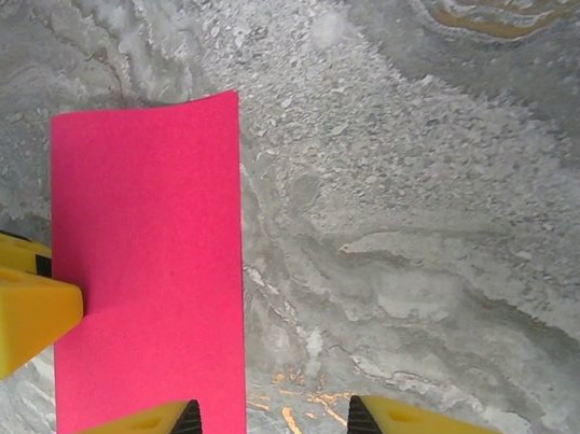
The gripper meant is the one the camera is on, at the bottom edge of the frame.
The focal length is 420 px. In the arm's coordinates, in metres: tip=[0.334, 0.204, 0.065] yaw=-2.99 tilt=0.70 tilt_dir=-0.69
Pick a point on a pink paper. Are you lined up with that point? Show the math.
Pink paper: pixel (147, 178)
Spot straight below the gripper: (350, 373)
Error right in the image ~ -0.081 m
Error up in the image ~ 0.074 m
Image right, in the arm's axes = (cos(yaw), sin(yaw)) = (cos(-2.99), sin(-2.99)) = (-0.989, -0.151)
Image up, in the arm's axes = (-sin(yaw), cos(yaw)) = (0.151, -0.989)
Move = error right * image right + error up * image up = -0.081 * (-0.989, -0.151) + 0.074 * (0.151, -0.989) = (0.091, -0.061) m
Target = tip + move = (0.334, 0.204) + (0.091, -0.061) = (0.425, 0.143) m
Length of the move = sqrt(0.091**2 + (-0.061)**2) = 0.110 m
Lined up (within 0.02 m)? 0.110 >= 0.02, so no
